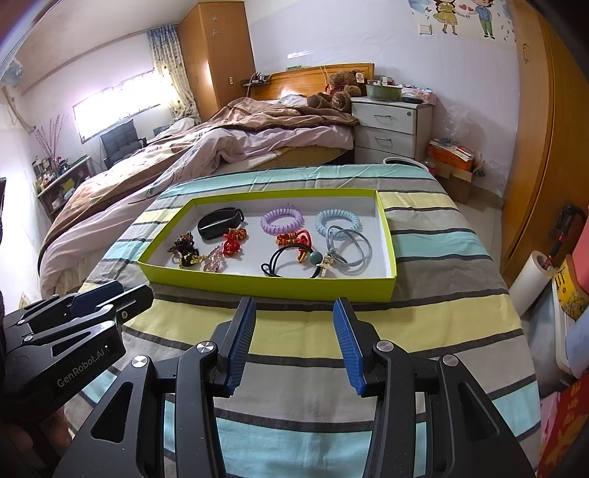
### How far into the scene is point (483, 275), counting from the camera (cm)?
It's 17.8 cm away.

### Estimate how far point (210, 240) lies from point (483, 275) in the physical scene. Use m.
My estimate is 0.335 m.

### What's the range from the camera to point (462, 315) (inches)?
Close to 6.1 in.

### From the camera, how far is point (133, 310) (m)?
0.121 m or so.

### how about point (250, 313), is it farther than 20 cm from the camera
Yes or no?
no

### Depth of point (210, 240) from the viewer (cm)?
It's about 28.7 cm away.

